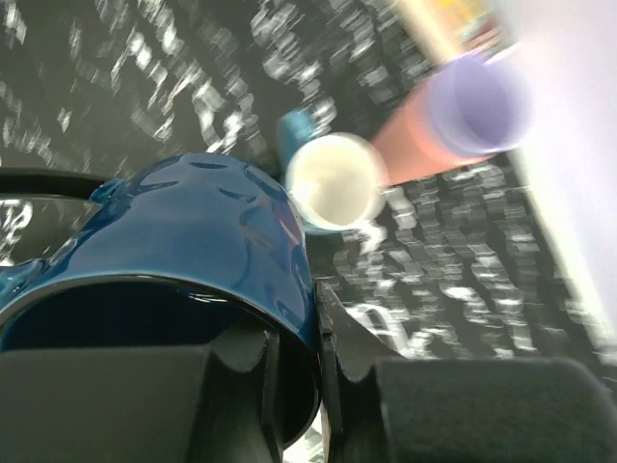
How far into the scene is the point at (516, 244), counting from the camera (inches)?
~19.8in
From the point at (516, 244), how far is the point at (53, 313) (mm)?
~530mm
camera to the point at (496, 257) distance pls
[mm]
~491mm
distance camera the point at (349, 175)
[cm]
~34.9cm
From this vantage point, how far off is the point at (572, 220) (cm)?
~54.3cm
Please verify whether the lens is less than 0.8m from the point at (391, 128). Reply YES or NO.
YES
